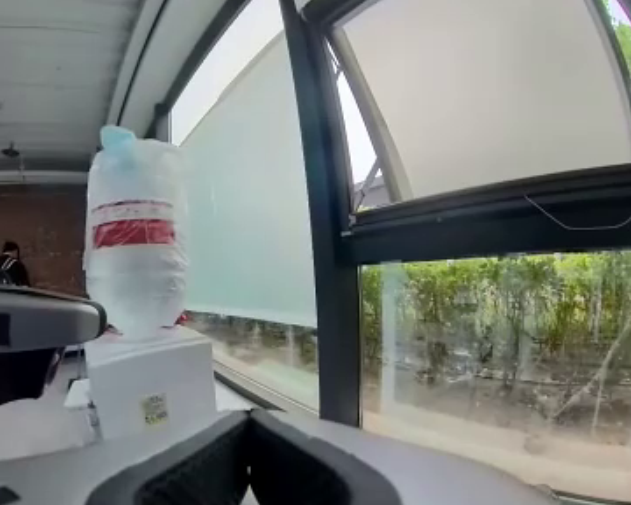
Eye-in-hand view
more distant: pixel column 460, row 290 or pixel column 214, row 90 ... pixel column 214, row 90
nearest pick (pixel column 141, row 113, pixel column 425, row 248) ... pixel column 425, row 248
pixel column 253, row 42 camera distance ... 1140 millimeters
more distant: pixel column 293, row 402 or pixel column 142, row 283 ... pixel column 293, row 402
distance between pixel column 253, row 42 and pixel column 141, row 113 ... 1602 millimeters
